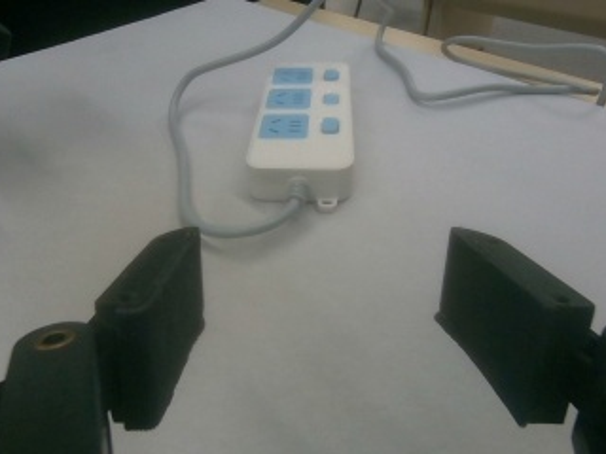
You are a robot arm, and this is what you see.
Prompt: Could you check which is nearer to the camera, point 519,156 or point 33,89?
Response: Going with point 519,156.

Prompt: Which lies at the greater depth: the strip located at 300,129 or point 124,127?
Response: The more distant is point 124,127.

Prompt: Depth to point 589,171, please.
Response: Roughly 301 mm.

